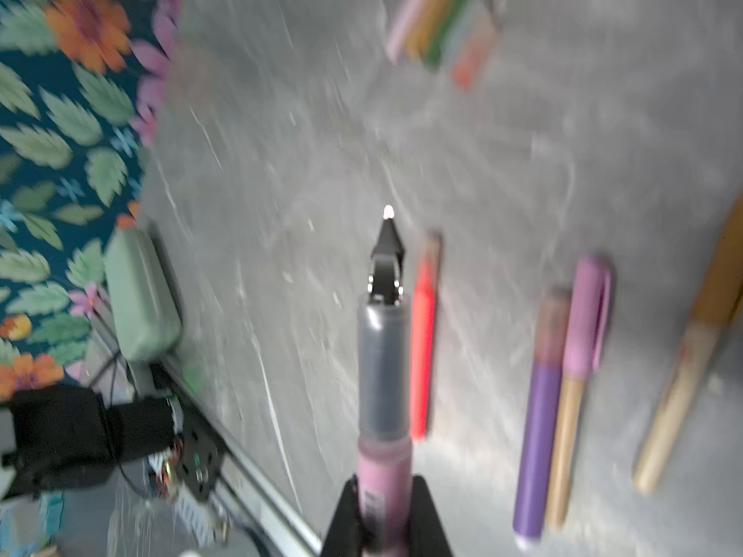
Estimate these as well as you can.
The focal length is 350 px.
(1) If the pink cap seen at (593,277) were in the middle of the frame, which direction, left or right, would the camera turn to put the red pen seen at (426,292) there instead?
Solution: left
(2) If your gaze crosses the photo side to side and lands on the red pen seen at (426,292) later than the purple pen seen at (552,317), which edge is it heading toward, left or right?
Solution: left
(3) To tow the purple pen seen at (552,317) toward the nearer side edge of the picture, do you pull it left?
Solution: no
